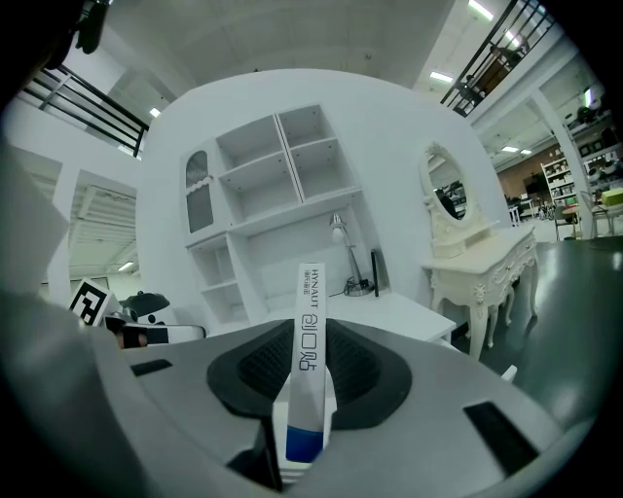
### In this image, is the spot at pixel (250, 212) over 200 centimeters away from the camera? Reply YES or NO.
NO.

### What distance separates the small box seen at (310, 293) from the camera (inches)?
4.4 inches.

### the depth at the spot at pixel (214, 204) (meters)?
0.671 meters.

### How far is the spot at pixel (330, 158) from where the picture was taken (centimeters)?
81.3 centimeters.

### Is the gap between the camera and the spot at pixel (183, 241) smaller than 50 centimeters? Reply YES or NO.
NO.

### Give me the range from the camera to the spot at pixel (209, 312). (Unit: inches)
27.6 inches.

